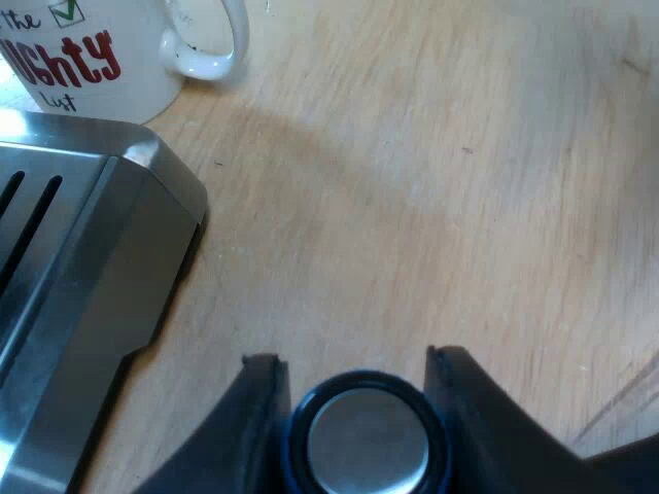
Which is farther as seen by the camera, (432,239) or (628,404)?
(432,239)

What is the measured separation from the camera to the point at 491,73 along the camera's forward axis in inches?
12.31

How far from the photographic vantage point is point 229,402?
9.6cm

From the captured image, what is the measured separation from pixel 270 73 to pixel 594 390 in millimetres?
219

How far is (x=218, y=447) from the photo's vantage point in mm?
84

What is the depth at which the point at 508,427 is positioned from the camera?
8.7 centimetres

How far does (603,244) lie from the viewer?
10.14 inches

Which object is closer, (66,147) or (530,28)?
(66,147)

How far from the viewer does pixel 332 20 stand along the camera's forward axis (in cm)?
34.6

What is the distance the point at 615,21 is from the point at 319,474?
0.313 meters

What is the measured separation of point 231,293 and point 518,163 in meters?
0.141

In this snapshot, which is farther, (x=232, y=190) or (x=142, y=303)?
(x=232, y=190)

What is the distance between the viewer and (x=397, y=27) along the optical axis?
33.7cm

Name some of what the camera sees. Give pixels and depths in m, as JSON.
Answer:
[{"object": "blue tamper", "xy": [368, 437], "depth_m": 0.094}, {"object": "desk", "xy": [432, 205], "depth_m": 0.276}, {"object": "espresso machine", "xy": [82, 287], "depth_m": 0.210}]

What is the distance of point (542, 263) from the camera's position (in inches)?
10.07

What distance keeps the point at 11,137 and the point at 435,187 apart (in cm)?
17.5

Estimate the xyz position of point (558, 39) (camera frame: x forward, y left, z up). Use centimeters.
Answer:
(32.0, -11.2, 11.3)

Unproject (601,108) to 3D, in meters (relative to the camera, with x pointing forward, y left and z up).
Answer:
(0.294, -0.123, 0.072)
